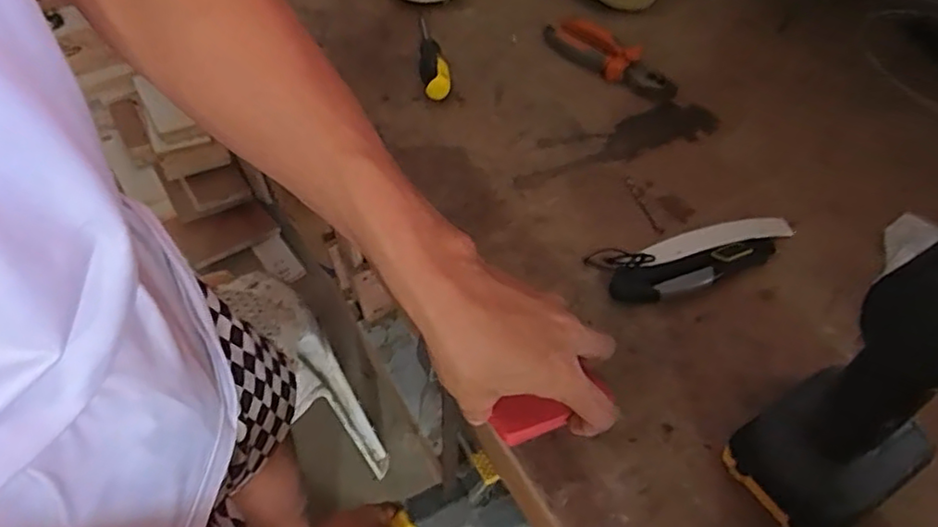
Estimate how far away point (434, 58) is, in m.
0.733
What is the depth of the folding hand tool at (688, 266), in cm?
52.1
